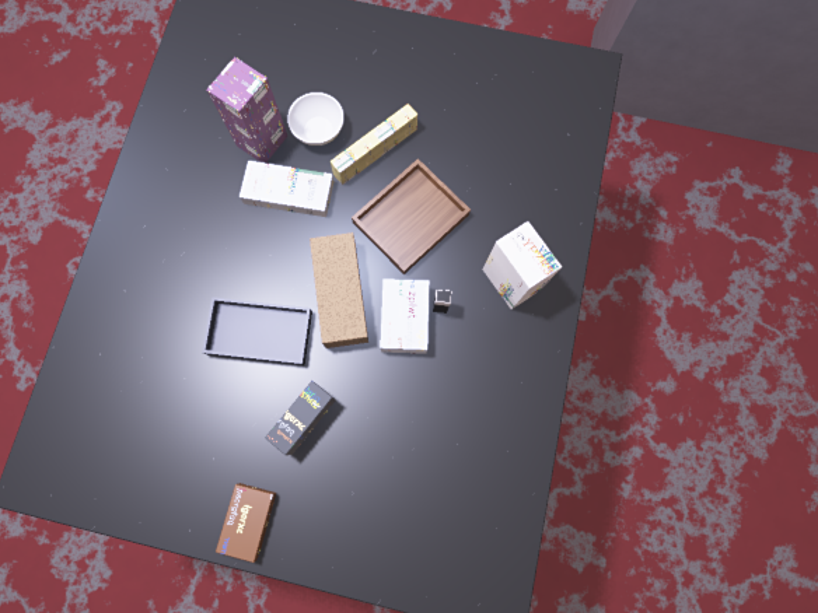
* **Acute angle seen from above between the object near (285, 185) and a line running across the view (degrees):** 10 degrees
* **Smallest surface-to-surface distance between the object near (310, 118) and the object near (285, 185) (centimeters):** 4.1 cm
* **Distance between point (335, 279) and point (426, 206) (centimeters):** 19.5 cm
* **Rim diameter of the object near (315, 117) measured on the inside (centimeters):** 8.2 cm
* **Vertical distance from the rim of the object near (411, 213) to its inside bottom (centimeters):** 1.9 cm
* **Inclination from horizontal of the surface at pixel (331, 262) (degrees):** 0 degrees
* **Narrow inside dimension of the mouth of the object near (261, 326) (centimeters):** 7.5 cm
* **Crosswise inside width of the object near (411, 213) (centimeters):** 10.5 cm
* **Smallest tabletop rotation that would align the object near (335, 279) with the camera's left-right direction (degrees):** 82 degrees
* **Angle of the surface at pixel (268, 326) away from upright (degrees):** 90 degrees
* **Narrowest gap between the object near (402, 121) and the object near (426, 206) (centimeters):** 4.9 cm
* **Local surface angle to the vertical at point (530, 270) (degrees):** 89 degrees
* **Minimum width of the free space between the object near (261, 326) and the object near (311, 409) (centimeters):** 3.3 cm
